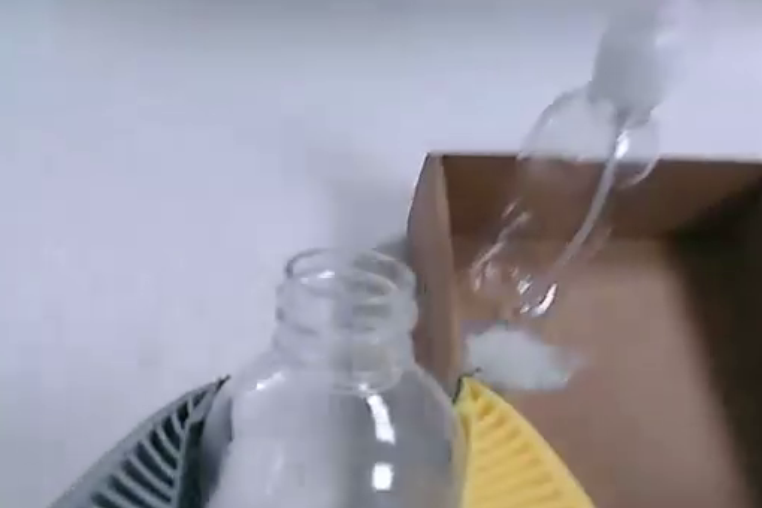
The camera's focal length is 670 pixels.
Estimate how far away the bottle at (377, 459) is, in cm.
10.7
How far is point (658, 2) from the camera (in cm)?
17.8
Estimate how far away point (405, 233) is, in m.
0.321
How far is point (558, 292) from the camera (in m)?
0.304
